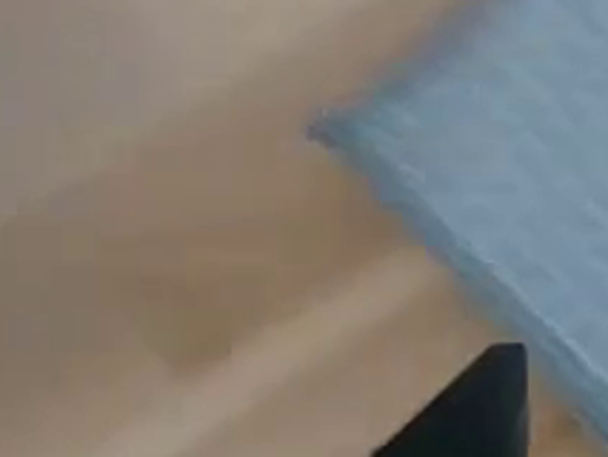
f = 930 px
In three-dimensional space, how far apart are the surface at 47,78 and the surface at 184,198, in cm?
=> 3.9
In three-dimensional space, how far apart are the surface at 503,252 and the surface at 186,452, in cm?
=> 7.5
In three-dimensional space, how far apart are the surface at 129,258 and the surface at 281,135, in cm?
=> 4.0
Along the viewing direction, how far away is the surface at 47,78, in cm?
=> 20.6
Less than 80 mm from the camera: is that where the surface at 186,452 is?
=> No.
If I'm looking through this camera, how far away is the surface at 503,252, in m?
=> 0.175
